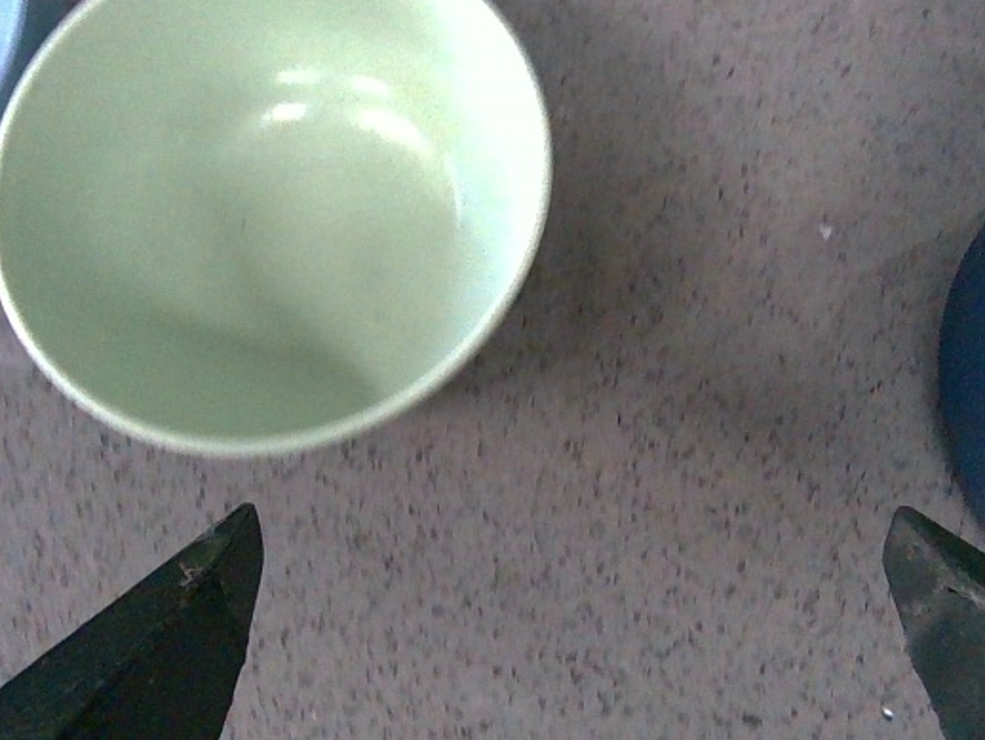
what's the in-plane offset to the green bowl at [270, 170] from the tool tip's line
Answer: left: 7.9 cm; up: 0.2 cm
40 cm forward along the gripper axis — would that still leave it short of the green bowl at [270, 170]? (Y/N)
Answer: N
